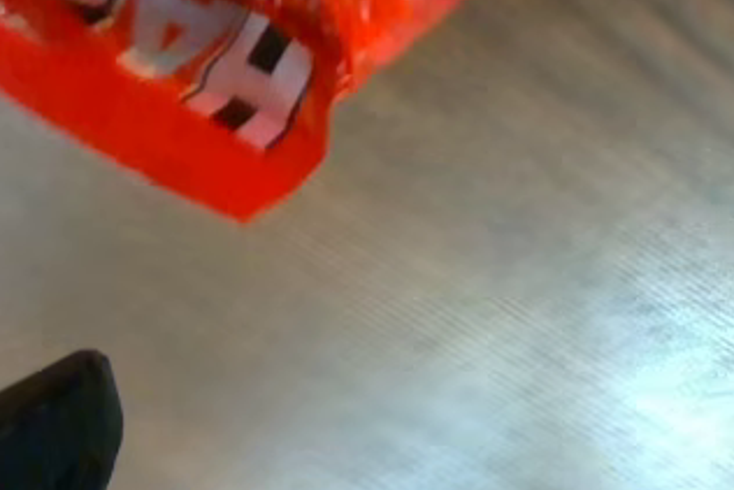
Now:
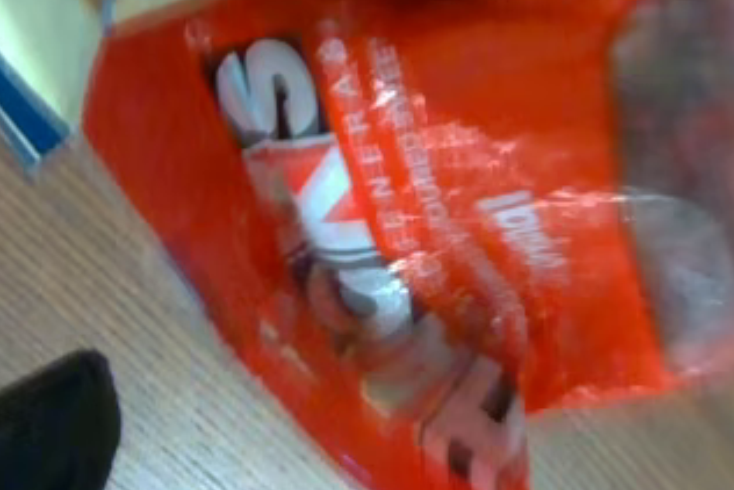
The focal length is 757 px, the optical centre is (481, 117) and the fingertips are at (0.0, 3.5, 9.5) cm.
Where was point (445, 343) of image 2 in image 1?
[185, 0]
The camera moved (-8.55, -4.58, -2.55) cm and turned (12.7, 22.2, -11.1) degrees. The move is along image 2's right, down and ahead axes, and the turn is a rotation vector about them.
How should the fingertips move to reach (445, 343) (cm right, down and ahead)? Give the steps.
Match in image 1: (185, 0)
Lens distortion: small
Without the rotation = (185, 0) rotated by (-12.7, -22.2, 11.1) degrees = (-203, 60)
Shift in x = -203 - 445 = -648 px
Pixels from centre = -203 - 481 = -684 px
Depth = (focal length · move right - pixels from centre · move ahead) / shift = (757 · (-8.55) - (-684) · (-2.55)) / (-648) = (-6472.35 - 1744.2) / (-648) = -8216.55 / (-648) = 12.7 cm
Right of the camera = (x - centre x) · depth / focal length = (445 - 481) · 12.7 / 757 = -0.6 cm
Down from the camera = (y - centre y) · depth / focal length = (343 - 117) · 12.7 / 757 = 3.8 cm
Offset = (right, down, depth) - fingertips = (-0.6, 3.8, 12.7) - (0.0, 3.5, 9.5) = (-0.6, 0.3, 3.2) cm
Is that point where the fingertips would close? no
